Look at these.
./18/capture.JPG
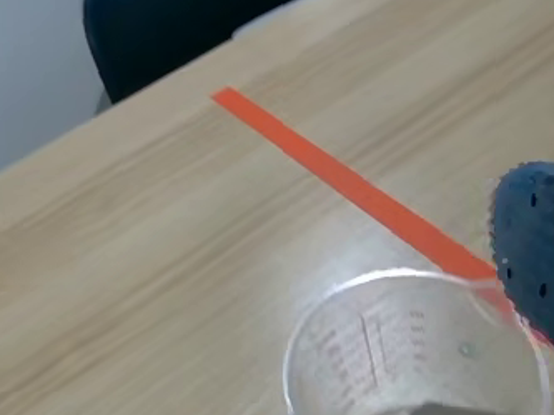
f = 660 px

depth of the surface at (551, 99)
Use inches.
approximately 19 inches
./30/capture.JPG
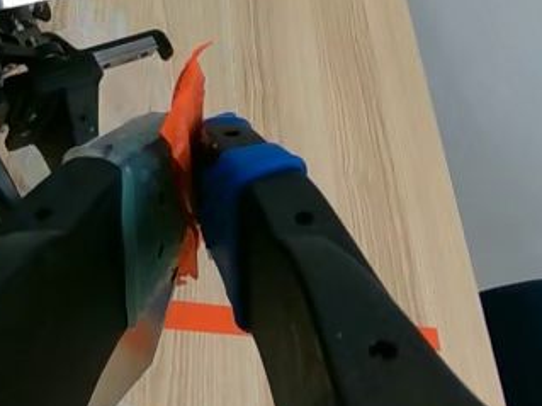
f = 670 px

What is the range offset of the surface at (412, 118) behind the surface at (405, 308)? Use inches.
approximately 4 inches
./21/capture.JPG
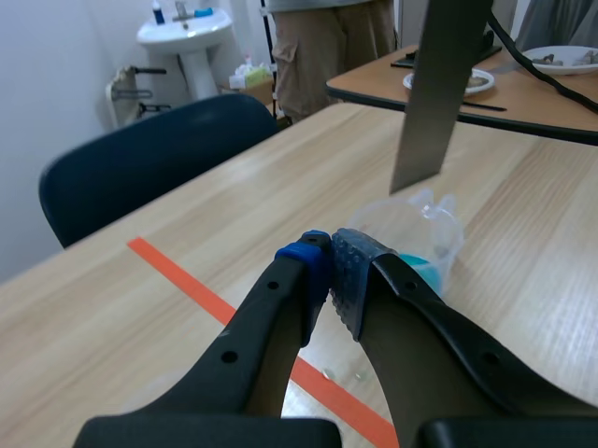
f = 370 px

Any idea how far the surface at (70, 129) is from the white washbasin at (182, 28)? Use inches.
approximately 36 inches
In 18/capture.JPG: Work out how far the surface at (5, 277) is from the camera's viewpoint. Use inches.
approximately 18 inches
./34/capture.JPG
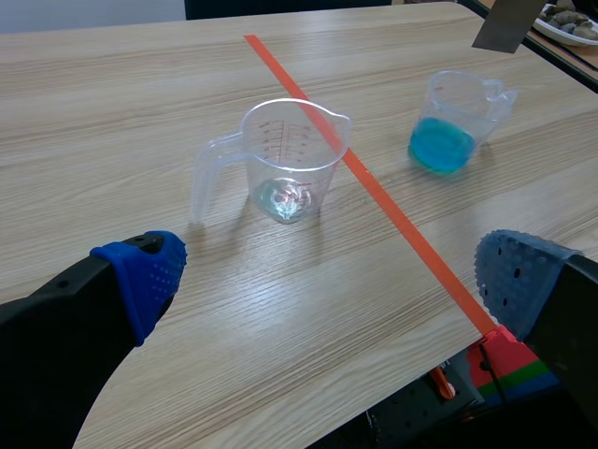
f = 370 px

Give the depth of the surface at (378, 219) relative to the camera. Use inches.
approximately 15 inches
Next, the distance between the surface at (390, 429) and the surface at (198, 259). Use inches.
approximately 13 inches
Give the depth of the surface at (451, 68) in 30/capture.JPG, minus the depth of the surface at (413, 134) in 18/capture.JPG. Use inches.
23 inches
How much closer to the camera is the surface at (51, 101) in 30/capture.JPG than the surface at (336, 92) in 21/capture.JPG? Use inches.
24 inches
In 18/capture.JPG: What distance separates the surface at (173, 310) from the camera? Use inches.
approximately 16 inches
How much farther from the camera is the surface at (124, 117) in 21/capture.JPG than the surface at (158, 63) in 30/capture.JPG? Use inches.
61 inches
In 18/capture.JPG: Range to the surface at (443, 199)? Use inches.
approximately 17 inches
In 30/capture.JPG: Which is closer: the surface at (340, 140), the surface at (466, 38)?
the surface at (340, 140)
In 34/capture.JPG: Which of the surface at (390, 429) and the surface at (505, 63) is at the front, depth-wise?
the surface at (390, 429)
